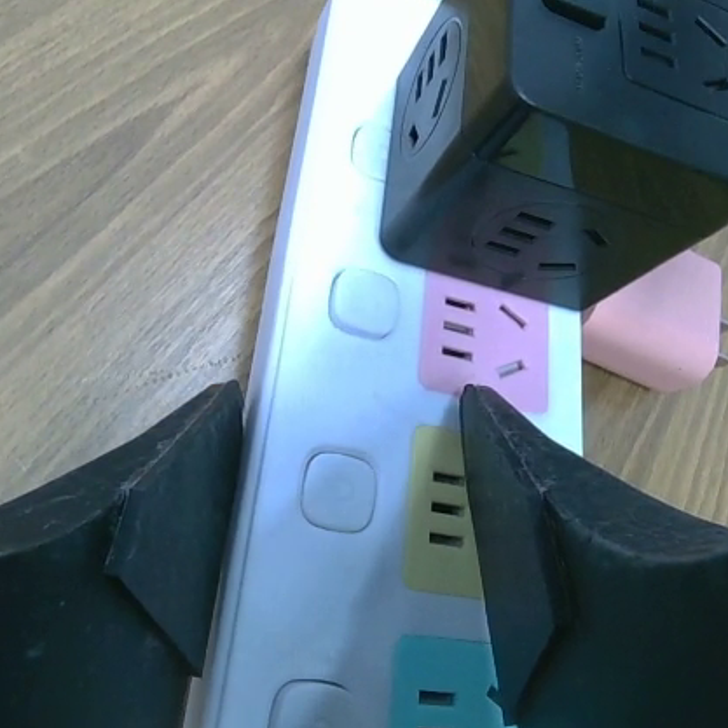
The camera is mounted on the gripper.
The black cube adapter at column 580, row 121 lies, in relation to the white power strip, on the right side of it in the image.
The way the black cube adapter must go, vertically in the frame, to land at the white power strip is down.
